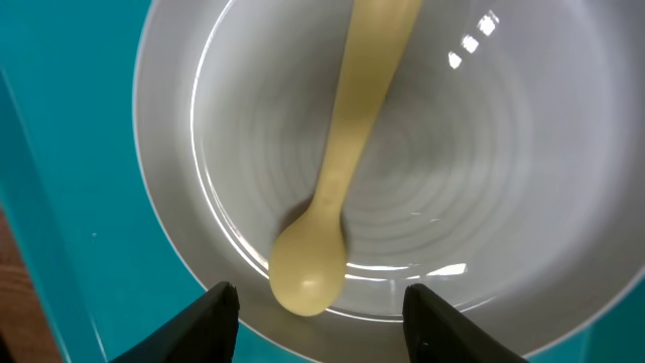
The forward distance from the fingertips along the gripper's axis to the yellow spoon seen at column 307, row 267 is 40 mm.
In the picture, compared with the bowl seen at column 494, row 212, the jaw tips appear lower.
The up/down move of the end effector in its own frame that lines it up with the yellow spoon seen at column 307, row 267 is 21 mm down.
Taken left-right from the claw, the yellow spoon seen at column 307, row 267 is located 5 mm left.
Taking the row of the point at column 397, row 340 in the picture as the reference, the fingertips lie above it.
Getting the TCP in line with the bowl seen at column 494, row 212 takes 66 mm right and 9 mm up.
